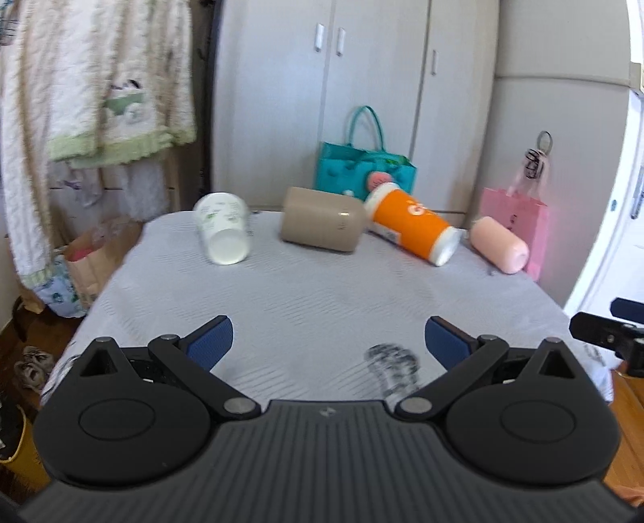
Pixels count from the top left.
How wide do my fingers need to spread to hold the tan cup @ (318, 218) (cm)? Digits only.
7.2
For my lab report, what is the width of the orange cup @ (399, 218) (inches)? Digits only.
2.7
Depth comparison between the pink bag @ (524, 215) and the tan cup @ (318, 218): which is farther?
pink bag
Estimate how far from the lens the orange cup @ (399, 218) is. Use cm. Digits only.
42.1
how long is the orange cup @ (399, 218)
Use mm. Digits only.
153
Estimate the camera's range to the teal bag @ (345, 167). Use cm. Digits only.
81.1
